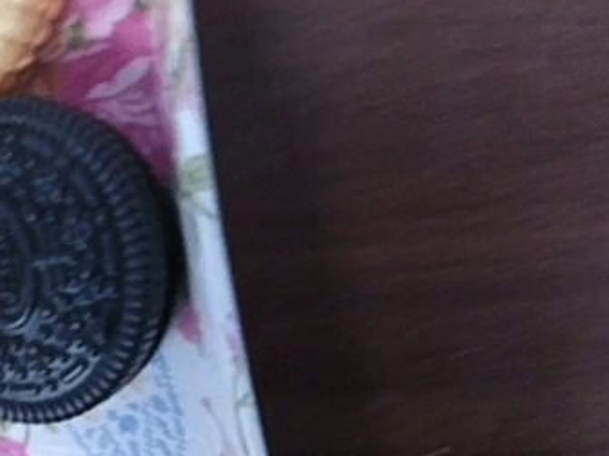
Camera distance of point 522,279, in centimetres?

8.4 centimetres

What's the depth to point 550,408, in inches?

3.3 inches

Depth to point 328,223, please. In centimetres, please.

8.7 centimetres

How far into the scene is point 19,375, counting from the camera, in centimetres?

7.6 centimetres

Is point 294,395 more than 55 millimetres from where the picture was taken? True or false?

true

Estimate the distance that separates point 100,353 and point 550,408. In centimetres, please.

6.4 centimetres

